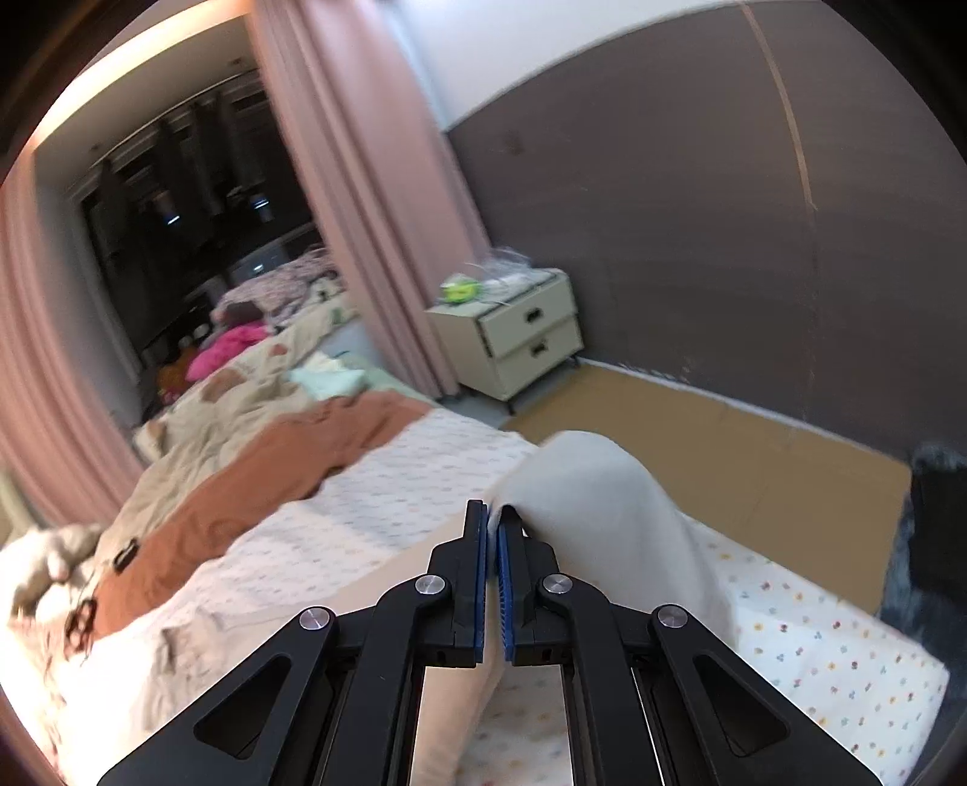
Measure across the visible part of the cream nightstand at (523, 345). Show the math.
Physical span ~ 52.7 cm
Edges: (452, 366), (579, 330)
Span in pixels = sqrt((579 - 452)**2 + (366 - 330)**2) = 132 px
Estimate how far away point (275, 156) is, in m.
1.61
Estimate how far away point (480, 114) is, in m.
1.14
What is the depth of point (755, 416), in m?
0.93
